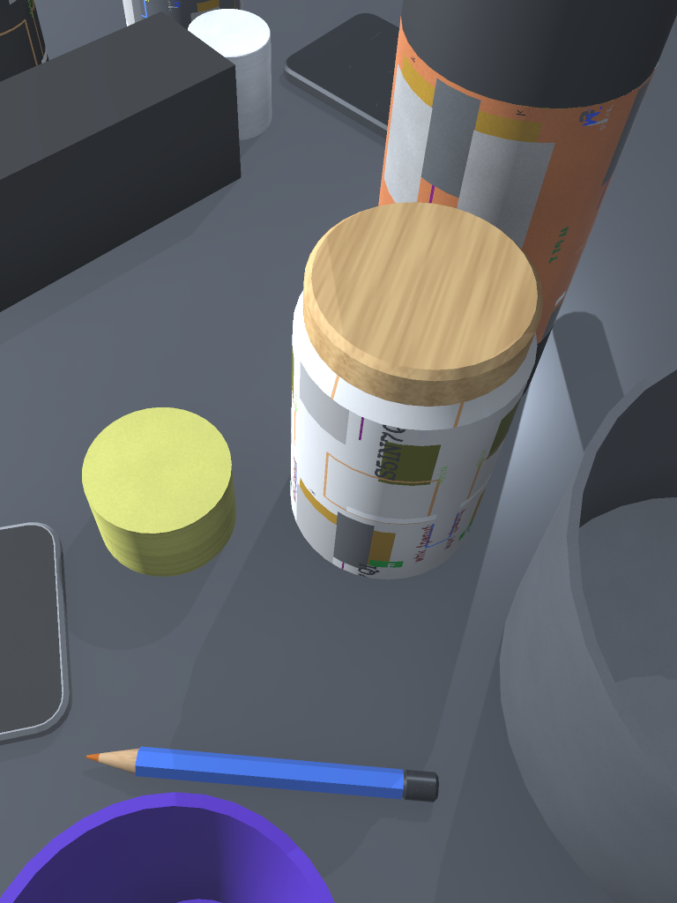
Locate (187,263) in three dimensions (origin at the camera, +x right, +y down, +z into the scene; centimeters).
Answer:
(-7.0, -8.7, 39.9)

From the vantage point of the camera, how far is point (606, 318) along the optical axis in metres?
0.394

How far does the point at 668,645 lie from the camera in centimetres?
30.6

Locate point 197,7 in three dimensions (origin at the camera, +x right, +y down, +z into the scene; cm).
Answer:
(-7.3, -23.1, 44.7)

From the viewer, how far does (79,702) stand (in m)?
0.288

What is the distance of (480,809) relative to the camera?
0.908 ft

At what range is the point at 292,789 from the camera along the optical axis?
273 millimetres

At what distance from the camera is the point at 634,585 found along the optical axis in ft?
1.043

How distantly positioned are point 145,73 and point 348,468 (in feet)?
0.732

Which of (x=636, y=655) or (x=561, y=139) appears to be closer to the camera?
(x=561, y=139)

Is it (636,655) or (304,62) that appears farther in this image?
(304,62)

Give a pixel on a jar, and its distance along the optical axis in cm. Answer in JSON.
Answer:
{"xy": [405, 382], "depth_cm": 21.8}

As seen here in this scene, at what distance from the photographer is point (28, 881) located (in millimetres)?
188

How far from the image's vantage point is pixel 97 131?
351 mm

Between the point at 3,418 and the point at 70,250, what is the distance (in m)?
0.085

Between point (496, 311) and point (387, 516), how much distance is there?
7.7 centimetres

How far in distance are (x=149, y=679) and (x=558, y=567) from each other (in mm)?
146

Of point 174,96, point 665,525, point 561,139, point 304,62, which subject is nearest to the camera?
point 561,139
